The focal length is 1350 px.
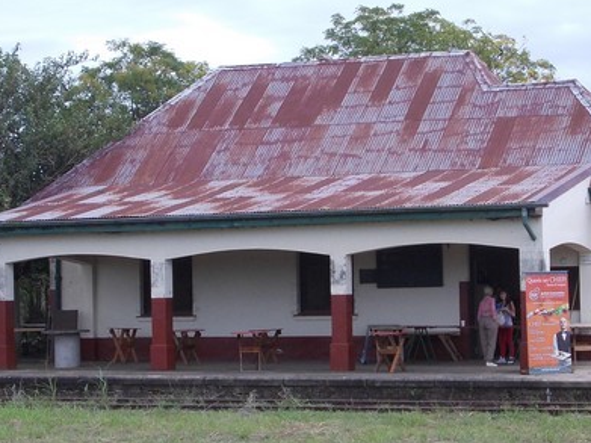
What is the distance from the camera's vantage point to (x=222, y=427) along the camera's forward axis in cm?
1470

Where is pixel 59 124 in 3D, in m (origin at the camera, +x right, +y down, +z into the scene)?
(-4.84, -1.99, 27.81)

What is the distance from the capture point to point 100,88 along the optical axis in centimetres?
3218

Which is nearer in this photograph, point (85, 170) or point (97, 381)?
point (97, 381)

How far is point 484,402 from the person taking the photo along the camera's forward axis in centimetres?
1754

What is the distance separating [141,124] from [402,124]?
19.3ft

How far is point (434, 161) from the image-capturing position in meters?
25.1

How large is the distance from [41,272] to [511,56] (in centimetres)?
1792

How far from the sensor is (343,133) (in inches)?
1044

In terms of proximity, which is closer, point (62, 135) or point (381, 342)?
point (381, 342)

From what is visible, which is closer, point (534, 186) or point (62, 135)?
point (534, 186)

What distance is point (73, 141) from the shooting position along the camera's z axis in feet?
92.6

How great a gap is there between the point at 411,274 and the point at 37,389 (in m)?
7.42

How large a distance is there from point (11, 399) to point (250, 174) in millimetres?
8144

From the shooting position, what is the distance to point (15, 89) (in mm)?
28147

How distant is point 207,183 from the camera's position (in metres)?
26.0

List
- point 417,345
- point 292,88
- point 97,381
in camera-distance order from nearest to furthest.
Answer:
point 97,381 → point 417,345 → point 292,88

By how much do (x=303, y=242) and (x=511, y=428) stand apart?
8.26 metres

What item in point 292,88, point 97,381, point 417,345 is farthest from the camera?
point 292,88

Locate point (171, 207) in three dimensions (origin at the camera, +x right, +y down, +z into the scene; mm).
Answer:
(-2139, -234, 23316)

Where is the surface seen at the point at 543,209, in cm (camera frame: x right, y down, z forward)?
(371, -18, 2021)

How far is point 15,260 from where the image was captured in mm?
23949

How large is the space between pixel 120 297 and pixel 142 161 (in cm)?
296
